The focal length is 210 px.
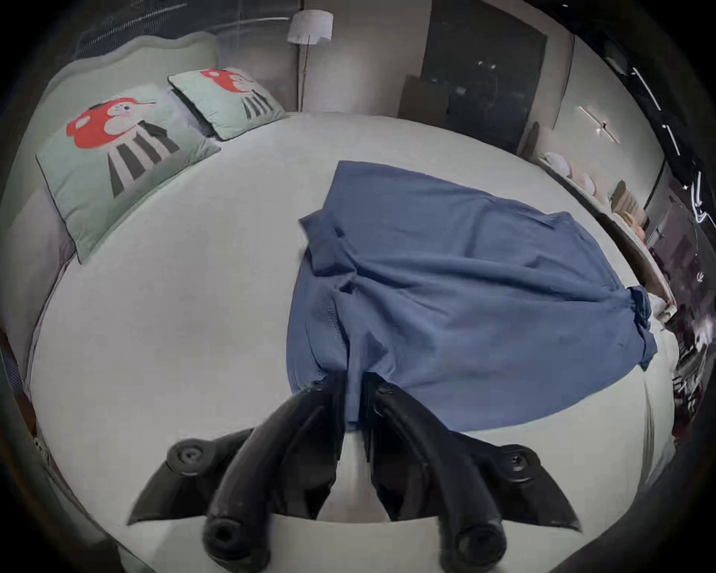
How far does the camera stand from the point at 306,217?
0.695ft

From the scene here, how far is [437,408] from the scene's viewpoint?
13.2 centimetres

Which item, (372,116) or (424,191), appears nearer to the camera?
(424,191)

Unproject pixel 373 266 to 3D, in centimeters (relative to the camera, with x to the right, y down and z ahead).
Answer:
(1.3, -1.7, 18.6)

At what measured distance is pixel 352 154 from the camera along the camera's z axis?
354mm

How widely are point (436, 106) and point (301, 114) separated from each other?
3.687 ft

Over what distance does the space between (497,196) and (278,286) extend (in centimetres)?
38.0

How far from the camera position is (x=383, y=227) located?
22.3cm

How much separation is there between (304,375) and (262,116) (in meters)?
0.874

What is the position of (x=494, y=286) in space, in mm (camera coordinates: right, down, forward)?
(138, 0, 188)

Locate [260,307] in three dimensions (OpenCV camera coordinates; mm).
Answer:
(-74, 16, 150)

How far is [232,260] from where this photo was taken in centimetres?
16.9

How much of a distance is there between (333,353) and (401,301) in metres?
0.070

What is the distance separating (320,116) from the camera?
72.1 centimetres

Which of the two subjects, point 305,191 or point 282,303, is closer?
point 282,303

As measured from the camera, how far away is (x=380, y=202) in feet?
0.825

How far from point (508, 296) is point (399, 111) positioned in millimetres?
1794

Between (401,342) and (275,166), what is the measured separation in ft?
1.093

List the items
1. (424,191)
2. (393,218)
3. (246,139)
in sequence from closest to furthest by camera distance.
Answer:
1. (393,218)
2. (424,191)
3. (246,139)

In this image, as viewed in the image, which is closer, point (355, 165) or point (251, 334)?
point (251, 334)

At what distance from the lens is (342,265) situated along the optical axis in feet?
0.607

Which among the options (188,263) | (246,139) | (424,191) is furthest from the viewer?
(246,139)

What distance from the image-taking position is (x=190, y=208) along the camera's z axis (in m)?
0.220
